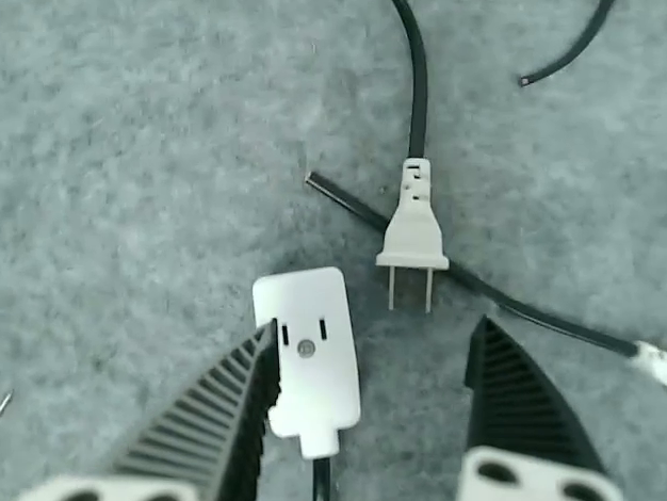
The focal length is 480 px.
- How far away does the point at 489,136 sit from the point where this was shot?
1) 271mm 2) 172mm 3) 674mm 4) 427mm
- 2) 172mm
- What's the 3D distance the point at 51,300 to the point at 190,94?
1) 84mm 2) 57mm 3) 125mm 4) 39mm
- 1) 84mm
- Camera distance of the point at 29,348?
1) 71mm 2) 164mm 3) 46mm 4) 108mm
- 2) 164mm
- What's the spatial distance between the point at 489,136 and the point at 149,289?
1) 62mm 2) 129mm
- 2) 129mm
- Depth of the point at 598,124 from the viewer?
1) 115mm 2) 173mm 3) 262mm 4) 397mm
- 2) 173mm
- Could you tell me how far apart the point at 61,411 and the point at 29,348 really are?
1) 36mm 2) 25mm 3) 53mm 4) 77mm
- 2) 25mm
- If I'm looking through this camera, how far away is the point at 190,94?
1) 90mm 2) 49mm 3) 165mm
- 3) 165mm
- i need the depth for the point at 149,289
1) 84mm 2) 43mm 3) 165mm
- 3) 165mm
